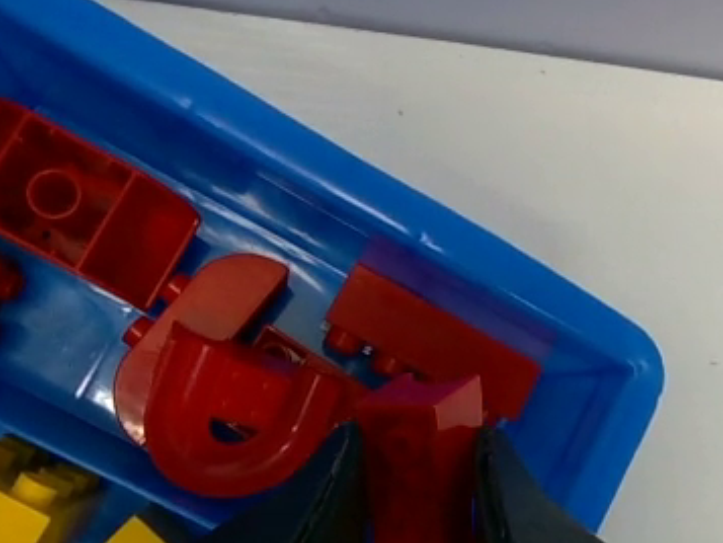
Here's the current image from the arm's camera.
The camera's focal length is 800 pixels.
[request] What's the 3D distance the point at column 608, row 128 to the point at column 529, row 229?
[reply] about 4.9 centimeters
[request] Need to know how much deeper the point at column 92, row 296 is than the point at column 620, row 327.
[reply] about 6.7 centimeters
[request] What distance separates the point at column 608, row 128 from the camera?
[reply] about 28.5 centimeters
[request] Which is further off, the point at column 462, row 467 or the point at column 104, row 80?
[reply] the point at column 104, row 80
[request] The point at column 92, row 296 and the point at column 262, row 483: distance?
[reply] about 8.2 centimeters
[request] How far away does the point at column 529, row 229 sit from the point where this was shot?
[reply] about 27.7 centimeters
[request] Find the real distance, not the image one, between the point at column 620, row 327 and the point at column 462, row 467.
[reply] about 7.3 centimeters
